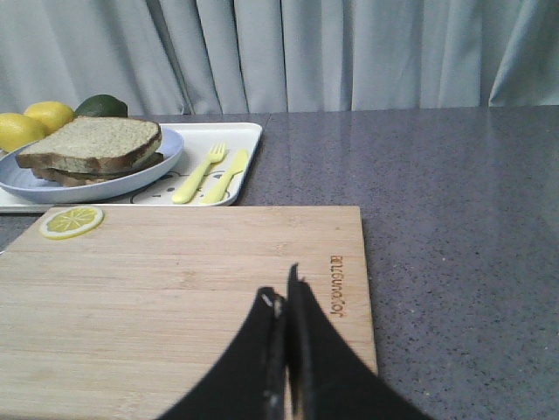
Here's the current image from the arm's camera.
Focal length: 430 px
the spot at pixel (289, 332) or the sandwich located at (88, 149) nearer to camera
The spot at pixel (289, 332)

Can you measure the spot at pixel (458, 65) to the sandwich located at (88, 149), in cm?
57.3cm

Measure how far the spot at pixel (222, 166) and the spot at pixel (193, 116) are from each other. Use cm.
25.0cm

